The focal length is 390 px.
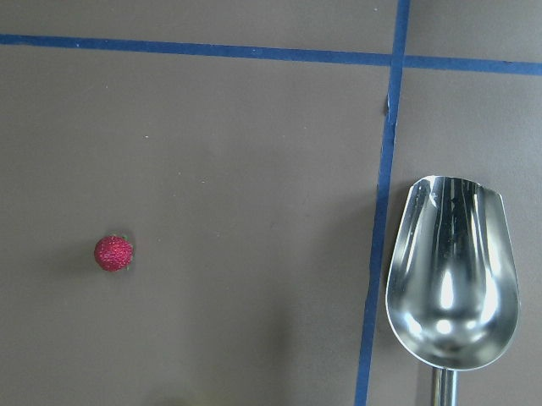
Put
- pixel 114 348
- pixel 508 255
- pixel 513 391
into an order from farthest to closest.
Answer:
pixel 114 348
pixel 513 391
pixel 508 255

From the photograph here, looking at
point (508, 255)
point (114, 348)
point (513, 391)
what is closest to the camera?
point (508, 255)

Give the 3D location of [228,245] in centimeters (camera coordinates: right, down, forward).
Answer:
(-3.9, 3.9, 34.9)

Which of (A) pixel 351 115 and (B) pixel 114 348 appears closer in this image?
(A) pixel 351 115

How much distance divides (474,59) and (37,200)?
0.407 m

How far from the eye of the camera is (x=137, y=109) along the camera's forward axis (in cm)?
35.5

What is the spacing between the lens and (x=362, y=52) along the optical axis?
0.330m

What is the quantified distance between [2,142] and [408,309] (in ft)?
1.294

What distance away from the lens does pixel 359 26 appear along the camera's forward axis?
0.330 m

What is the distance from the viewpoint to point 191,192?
35.1 centimetres

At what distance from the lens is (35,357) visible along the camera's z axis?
37.4 centimetres

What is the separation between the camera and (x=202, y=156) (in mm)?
349

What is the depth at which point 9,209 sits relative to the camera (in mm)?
372

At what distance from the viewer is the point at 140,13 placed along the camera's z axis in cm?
35.1

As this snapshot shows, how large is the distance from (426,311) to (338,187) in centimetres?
12.1

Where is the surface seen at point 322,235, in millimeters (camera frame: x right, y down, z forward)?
(44, 29, 340)

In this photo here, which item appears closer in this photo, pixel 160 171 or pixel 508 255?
pixel 508 255

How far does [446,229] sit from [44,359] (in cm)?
38.4

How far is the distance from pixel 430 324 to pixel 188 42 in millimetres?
311

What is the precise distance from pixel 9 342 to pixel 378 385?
1.141ft

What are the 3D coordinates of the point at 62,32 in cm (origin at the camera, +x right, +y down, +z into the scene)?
(-19.4, -15.6, 36.0)

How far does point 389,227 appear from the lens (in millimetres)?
333

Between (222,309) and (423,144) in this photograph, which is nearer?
(423,144)
